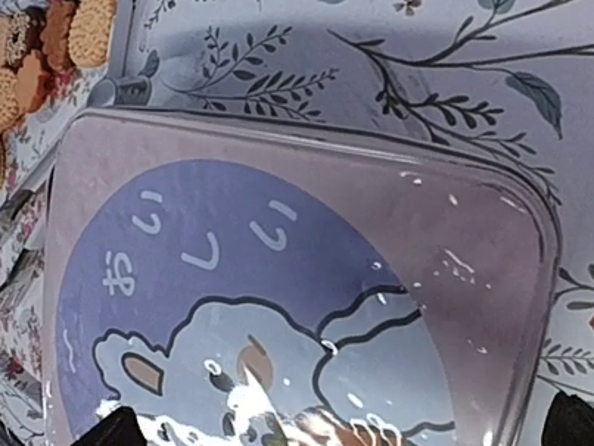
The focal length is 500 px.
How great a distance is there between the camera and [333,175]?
12.6 cm

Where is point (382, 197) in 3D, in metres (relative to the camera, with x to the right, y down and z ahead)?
(0.021, -0.006, 0.121)

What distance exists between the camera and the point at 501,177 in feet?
0.35

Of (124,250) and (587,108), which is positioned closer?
(587,108)

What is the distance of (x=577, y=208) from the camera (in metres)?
0.15

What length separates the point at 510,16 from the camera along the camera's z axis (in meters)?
0.15

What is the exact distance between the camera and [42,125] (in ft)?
1.04

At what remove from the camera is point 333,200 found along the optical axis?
0.13 metres

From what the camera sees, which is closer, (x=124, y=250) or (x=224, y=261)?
(x=224, y=261)

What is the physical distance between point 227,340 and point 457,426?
6.9 cm

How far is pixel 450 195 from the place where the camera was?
0.11m

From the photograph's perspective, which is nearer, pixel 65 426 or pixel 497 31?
pixel 497 31

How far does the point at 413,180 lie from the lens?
11.7 cm

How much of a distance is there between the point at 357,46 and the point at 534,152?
80mm

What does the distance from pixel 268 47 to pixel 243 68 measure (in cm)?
1.6

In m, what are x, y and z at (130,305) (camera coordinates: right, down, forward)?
(-0.057, 0.029, 0.166)

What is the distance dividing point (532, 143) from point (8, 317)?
1.302ft

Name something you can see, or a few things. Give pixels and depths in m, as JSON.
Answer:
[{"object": "lidded bunny-printed tin", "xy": [311, 273], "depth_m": 0.131}]
